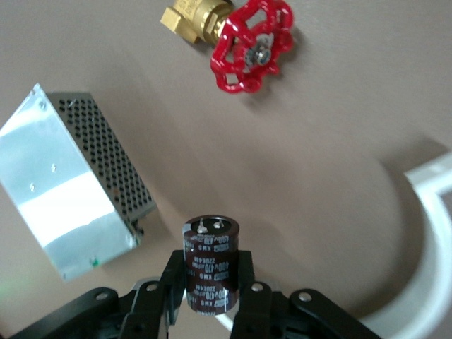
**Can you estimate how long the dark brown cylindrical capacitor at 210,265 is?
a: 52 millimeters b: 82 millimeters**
a: 52 millimeters

